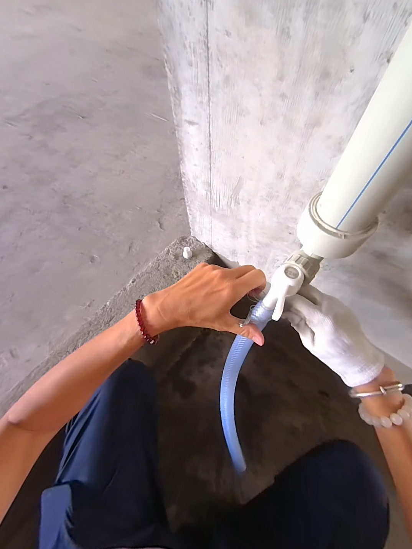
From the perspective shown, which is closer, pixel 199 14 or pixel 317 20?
pixel 317 20

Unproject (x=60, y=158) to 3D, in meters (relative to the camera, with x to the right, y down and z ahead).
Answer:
(-0.834, -0.667, 1.272)

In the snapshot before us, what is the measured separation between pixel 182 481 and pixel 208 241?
668 mm

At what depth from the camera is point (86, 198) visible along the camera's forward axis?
117.9 centimetres

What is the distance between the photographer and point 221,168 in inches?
14.66

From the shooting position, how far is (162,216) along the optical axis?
1097 mm

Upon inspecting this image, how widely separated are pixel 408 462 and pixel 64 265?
3.731ft

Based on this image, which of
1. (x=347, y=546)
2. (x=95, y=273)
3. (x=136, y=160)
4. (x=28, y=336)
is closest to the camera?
(x=347, y=546)

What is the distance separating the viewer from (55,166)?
4.063ft

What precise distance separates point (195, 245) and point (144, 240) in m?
0.491

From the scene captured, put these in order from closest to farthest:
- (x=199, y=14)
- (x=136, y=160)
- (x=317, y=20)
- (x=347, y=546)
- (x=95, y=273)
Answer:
(x=317, y=20)
(x=199, y=14)
(x=347, y=546)
(x=95, y=273)
(x=136, y=160)

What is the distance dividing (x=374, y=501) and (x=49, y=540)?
51.0 centimetres

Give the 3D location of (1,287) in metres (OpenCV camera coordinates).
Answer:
(-0.829, 0.054, 0.901)

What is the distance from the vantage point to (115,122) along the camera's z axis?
1.628m

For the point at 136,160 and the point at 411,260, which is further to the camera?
the point at 136,160

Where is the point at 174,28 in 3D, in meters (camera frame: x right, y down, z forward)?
(-0.038, -0.296, 0.267)

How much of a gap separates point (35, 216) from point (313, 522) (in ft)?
4.815

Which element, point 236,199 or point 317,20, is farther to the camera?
point 236,199

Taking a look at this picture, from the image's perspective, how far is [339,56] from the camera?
19.5 cm

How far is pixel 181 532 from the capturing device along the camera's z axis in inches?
15.52

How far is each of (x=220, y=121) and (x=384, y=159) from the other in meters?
0.239

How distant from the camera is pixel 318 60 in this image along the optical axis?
20.5 cm

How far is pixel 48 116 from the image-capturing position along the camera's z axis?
4.461 ft
